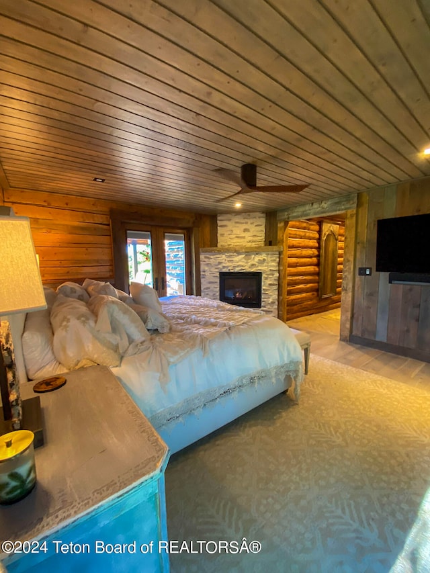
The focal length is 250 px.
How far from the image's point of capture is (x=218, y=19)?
1.04 m

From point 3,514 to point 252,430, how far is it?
178 centimetres

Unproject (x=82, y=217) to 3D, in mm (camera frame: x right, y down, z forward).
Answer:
(-2044, -1056, 3811)

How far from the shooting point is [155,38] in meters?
1.12

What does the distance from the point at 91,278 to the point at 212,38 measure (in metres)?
3.60

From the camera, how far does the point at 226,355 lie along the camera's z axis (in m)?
1.92

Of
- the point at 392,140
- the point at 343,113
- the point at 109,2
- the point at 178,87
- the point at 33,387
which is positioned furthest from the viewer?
the point at 392,140

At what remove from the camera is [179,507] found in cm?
144

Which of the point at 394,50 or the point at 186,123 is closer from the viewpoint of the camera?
the point at 394,50

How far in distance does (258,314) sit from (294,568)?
1764 mm

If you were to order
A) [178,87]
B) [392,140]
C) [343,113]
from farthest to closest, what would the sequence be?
[392,140], [343,113], [178,87]

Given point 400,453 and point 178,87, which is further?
point 400,453

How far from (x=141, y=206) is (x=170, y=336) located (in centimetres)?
312

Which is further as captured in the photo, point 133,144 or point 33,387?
point 133,144

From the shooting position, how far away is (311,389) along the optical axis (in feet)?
8.66

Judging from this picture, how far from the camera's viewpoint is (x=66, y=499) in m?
0.68

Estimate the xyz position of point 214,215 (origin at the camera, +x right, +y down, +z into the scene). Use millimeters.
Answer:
(-7, -1517, 5270)

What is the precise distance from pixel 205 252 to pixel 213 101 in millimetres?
3689

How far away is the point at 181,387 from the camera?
1.70m

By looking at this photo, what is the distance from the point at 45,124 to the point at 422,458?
361 cm

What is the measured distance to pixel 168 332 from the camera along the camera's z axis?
2084 mm

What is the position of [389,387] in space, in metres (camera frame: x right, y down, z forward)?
(1.89, 1.09, 2.68)

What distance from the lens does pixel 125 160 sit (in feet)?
8.16
